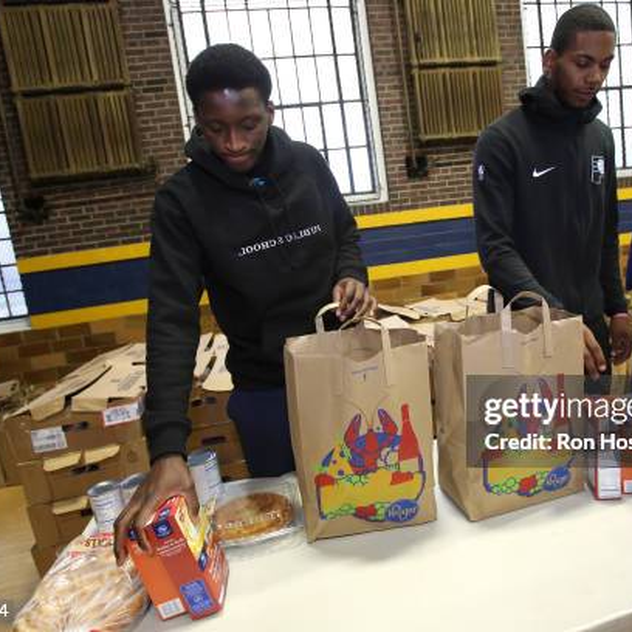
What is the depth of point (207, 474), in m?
1.130
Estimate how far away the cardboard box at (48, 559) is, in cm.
244.1
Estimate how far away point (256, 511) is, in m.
1.084
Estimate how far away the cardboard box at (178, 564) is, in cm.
80.8
